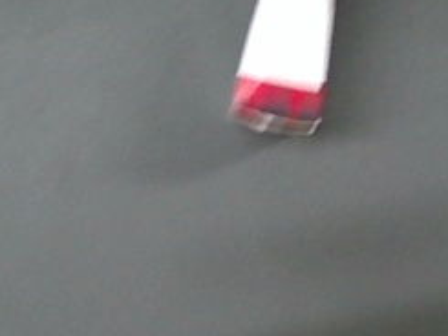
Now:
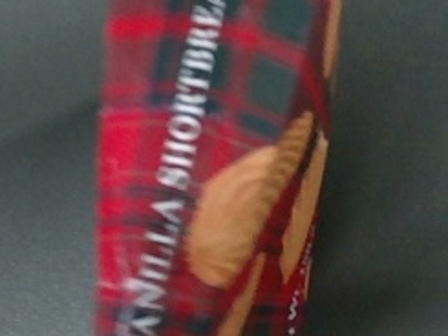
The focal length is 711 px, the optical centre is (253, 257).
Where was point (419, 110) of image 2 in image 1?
out of view
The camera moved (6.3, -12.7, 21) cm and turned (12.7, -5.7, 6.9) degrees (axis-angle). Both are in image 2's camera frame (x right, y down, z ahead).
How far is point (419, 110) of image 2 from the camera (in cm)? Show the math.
Match in image 1: out of view, so can't triangulate
Estimated depth: about 22.3 cm
